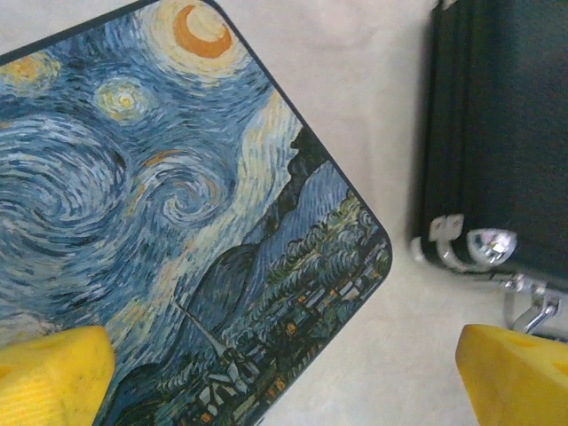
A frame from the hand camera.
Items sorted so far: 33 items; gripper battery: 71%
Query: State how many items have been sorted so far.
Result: 33 items
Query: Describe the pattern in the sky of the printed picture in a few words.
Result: Swirling blue and white brushstrokes
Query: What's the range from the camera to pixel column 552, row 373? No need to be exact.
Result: ~65mm
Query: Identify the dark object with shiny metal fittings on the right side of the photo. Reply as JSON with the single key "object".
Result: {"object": "black case"}
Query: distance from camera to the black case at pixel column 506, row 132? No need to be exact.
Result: ~184mm
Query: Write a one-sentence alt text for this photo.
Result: A mat printed with a swirling starry night painting lies on a pale surface beside a black case with metal fittings, with yellow gripper fingers at the bottom corners.
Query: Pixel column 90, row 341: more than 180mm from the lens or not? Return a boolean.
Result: false
